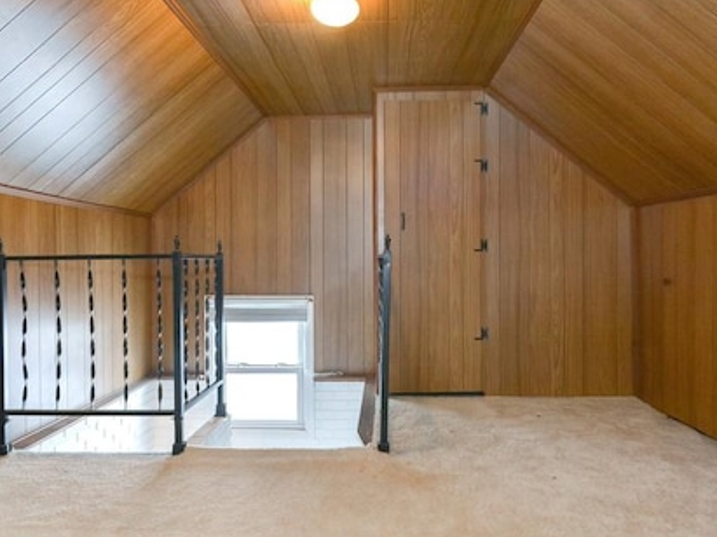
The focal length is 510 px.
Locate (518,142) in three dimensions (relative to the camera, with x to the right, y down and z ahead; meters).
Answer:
(1.07, -0.84, 3.37)

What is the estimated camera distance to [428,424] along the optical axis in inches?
110

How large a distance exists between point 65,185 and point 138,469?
65.5 inches

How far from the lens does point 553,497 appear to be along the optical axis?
1.94m

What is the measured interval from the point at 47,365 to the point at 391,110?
256cm

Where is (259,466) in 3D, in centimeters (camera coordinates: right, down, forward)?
(-42, 84, 218)

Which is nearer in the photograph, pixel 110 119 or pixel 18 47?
pixel 18 47

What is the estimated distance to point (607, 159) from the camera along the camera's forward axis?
304cm

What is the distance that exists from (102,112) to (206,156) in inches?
51.6

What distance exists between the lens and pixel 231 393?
13.6 feet

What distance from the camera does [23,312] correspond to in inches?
101

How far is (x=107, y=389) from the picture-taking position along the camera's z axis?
3.39 metres

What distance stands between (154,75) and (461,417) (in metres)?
2.46

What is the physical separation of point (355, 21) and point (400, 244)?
1.43 m

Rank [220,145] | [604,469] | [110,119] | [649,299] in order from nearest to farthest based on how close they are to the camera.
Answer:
[604,469] → [110,119] → [649,299] → [220,145]

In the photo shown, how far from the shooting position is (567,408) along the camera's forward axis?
3.09 metres

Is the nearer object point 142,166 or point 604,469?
point 604,469

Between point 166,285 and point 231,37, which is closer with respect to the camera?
point 231,37

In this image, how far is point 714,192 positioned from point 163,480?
9.37 ft

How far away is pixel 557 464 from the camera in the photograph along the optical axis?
2.26 metres

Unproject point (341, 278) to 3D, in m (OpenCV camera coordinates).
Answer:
(-0.14, 0.07, 4.01)

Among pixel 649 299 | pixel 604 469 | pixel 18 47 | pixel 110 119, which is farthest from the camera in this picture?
pixel 649 299

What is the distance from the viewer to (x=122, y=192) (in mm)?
3426
